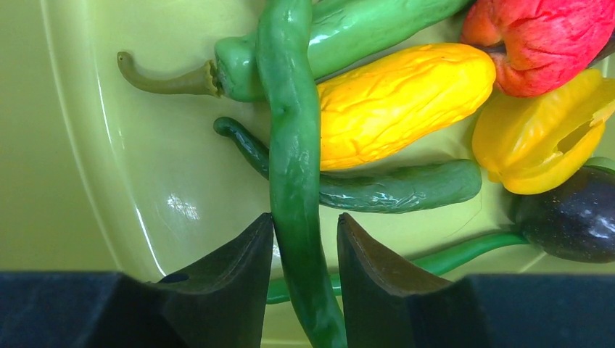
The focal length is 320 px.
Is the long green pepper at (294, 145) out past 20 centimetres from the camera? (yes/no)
No.
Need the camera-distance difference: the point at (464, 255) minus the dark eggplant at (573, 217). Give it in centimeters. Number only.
3
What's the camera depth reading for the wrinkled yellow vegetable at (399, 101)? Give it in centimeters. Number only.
15
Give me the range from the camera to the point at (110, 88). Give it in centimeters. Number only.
15
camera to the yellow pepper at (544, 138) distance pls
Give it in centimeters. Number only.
17
